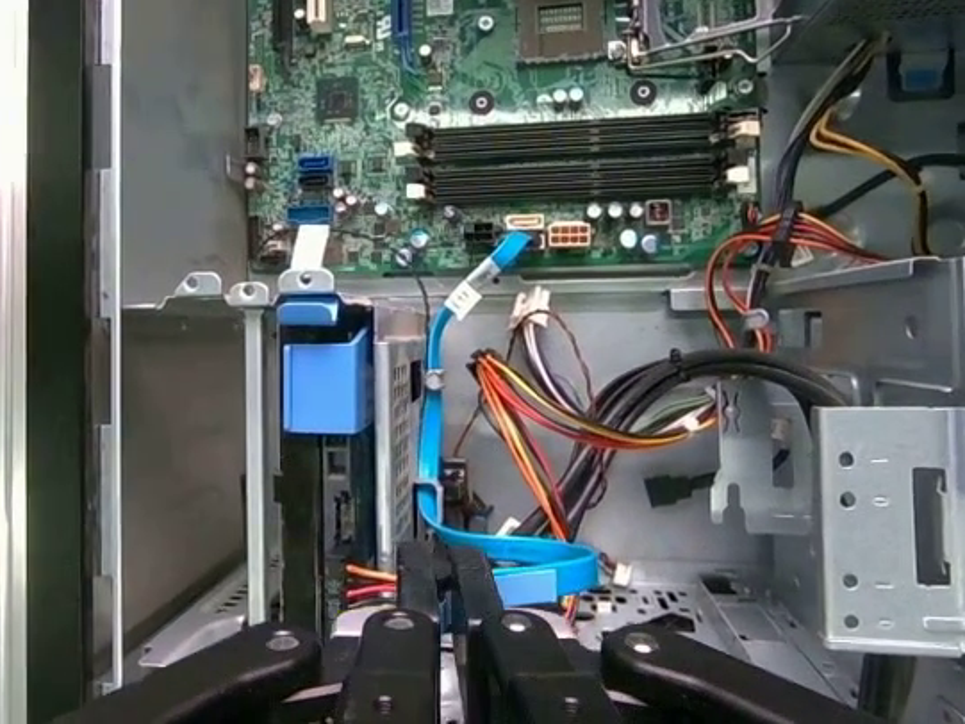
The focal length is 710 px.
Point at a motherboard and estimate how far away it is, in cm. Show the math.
Location: (494, 50)
Edge pixels: (248, 71), (758, 71)
Size in pixels = 758 − 248 = 510 px
Physical size ≈ 24.4 cm
Depth = focal length × physical size / size in pixels = 710 × 24.4 / 510 = 34.0 cm
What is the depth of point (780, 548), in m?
0.304
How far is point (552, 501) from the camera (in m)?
0.272
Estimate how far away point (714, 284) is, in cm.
31.7
